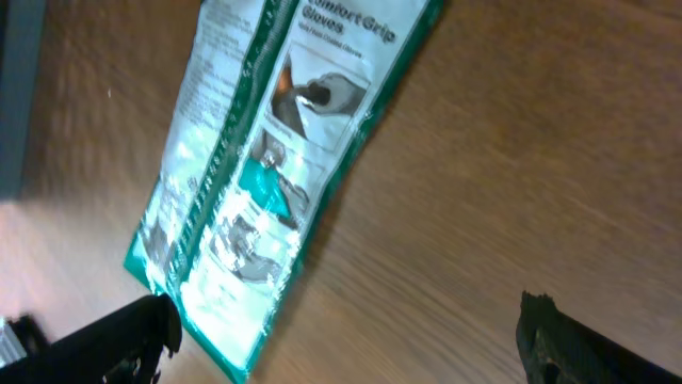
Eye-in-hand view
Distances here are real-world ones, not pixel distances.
Prompt: Give an estimate of the distance between the spot at (32,111) and the spot at (518,53).
Response: about 44.8 centimeters

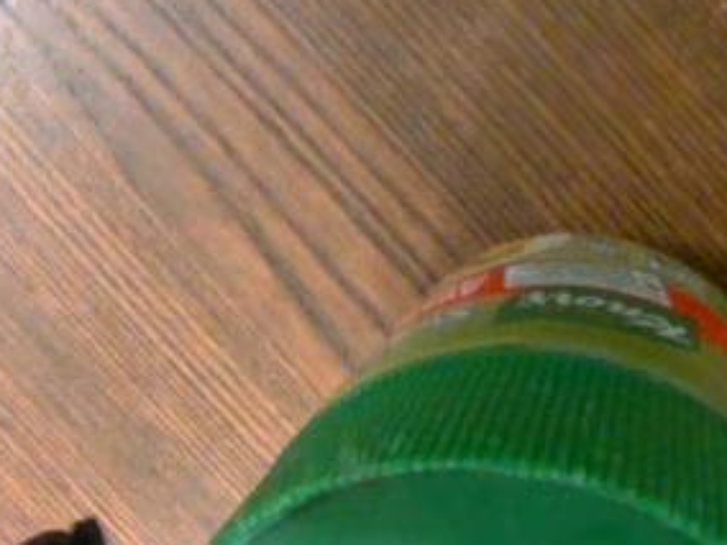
Prompt: Give an estimate of the distance between the spot at (546,277) and the spot at (47,300).
Response: about 10.9 centimeters

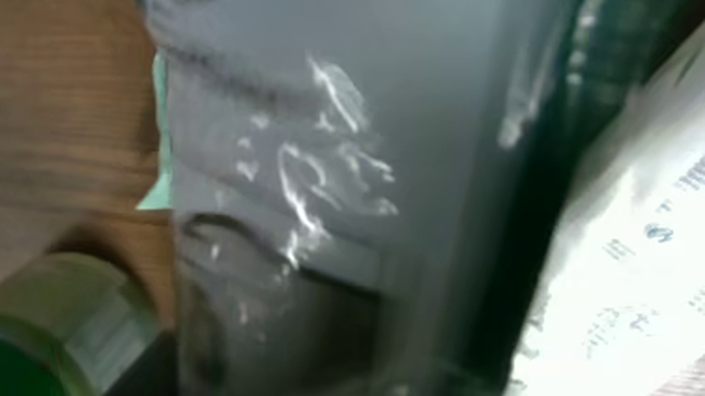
Prompt: Give an estimate of the distance between the spot at (133,103) and the spot at (666,372).
Response: about 18.4 centimeters

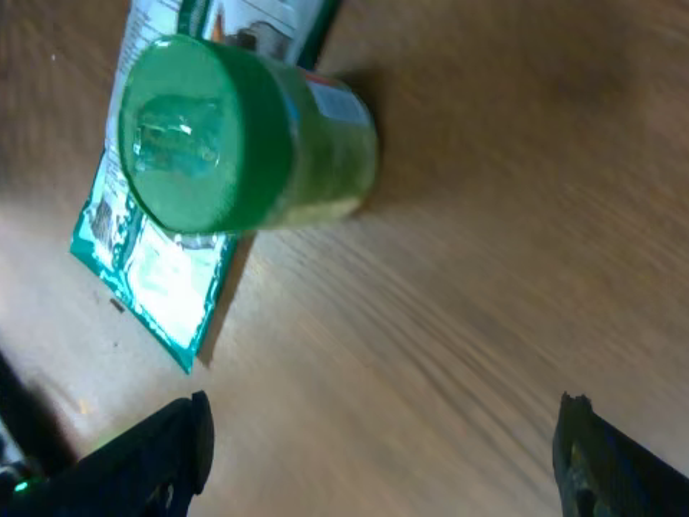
Prompt: Give an estimate of the distance between the spot at (439,68) and the spot at (22,154).
Response: about 37.8 centimeters

